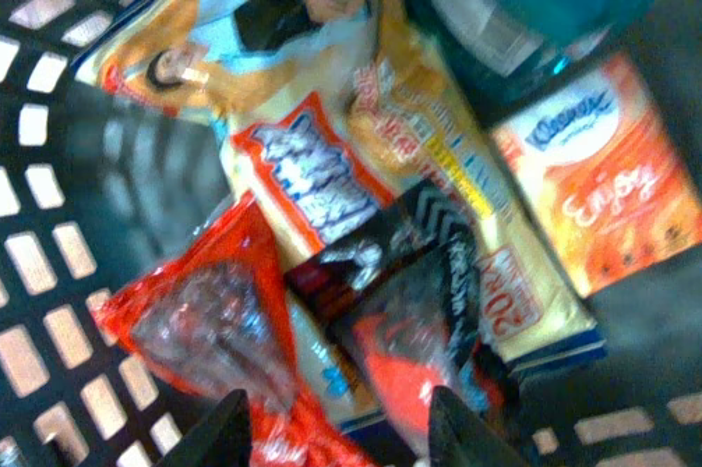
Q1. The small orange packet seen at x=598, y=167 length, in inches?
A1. 2.8

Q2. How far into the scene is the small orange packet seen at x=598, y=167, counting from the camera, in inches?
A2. 6.4

